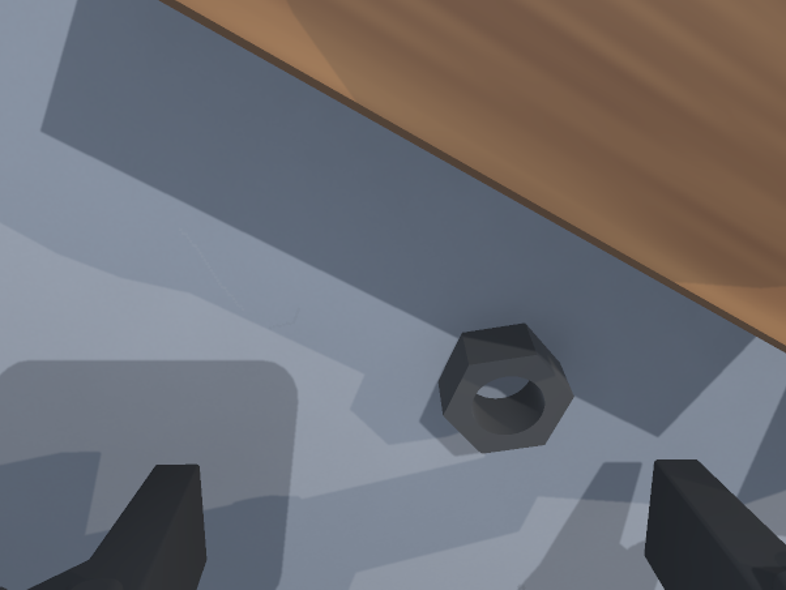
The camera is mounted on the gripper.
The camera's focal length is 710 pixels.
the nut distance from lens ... 12.7 cm
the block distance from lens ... 6.7 cm
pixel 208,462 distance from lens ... 13.8 cm
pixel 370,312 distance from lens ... 12.3 cm
